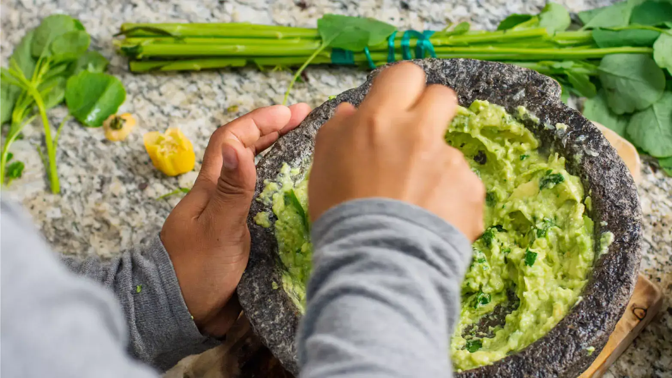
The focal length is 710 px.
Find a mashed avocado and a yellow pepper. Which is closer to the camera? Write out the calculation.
Mashed avocado: at (511, 243), depth ≈ 34.2 cm
Yellow pepper: at (170, 151), depth ≈ 45.5 cm
Comparison: 34.2 < 45.5
Closer to the camera: mashed avocado
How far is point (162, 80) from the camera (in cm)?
51.4
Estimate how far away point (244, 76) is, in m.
0.515
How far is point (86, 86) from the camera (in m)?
0.486
